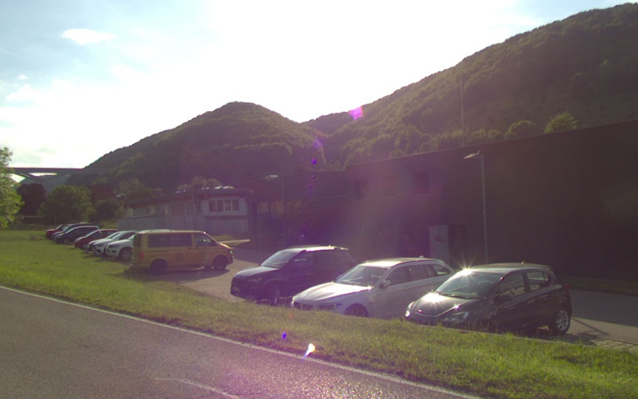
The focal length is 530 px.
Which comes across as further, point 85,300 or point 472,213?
point 472,213

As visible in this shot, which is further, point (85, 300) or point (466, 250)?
point (466, 250)

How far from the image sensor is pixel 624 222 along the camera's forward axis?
19.6 metres

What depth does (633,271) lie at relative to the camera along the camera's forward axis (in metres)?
19.4

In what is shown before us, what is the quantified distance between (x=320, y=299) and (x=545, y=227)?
1391 cm

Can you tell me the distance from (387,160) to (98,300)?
2254cm

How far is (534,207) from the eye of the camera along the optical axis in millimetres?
22613

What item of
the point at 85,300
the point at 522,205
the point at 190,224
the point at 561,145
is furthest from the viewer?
the point at 190,224

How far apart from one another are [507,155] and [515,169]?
2.42 ft

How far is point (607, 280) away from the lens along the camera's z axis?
20.3m

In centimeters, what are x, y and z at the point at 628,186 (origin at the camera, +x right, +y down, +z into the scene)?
(1106, -43, 1948)

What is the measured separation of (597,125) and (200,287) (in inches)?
636

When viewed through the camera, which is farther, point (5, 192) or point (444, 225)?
point (5, 192)

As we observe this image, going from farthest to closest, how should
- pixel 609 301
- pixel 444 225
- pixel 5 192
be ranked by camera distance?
1. pixel 5 192
2. pixel 444 225
3. pixel 609 301

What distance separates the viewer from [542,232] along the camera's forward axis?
22.4m

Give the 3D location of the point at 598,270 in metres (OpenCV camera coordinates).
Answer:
(10.53, 2.60, 20.46)

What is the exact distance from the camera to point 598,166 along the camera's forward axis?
20366 millimetres

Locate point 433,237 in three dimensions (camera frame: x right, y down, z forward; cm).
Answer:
(557, 180, 2620)

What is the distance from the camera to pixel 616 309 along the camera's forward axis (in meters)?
14.4

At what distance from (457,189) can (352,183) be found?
27.1ft

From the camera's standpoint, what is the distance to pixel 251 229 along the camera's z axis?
4497 cm

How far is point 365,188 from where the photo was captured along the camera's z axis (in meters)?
33.9

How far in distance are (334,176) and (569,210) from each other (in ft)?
60.8
